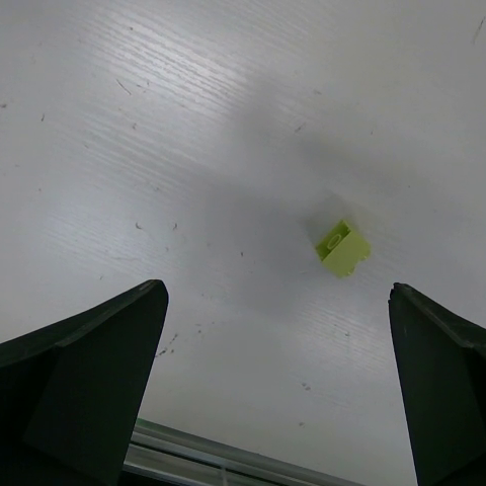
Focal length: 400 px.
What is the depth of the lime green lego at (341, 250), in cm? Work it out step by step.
Actual size ≈ 3.2 cm
Opposite edges: (326, 267), (359, 233)
Size in the image = √((359 − 326)² + (267 − 233)²) = 47 px
Depth = focal length × actual size ÷ size in the image = 400 × 3.2 ÷ 47 = 27.2 cm
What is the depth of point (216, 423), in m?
0.343
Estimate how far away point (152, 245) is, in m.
0.286
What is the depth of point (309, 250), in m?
0.298
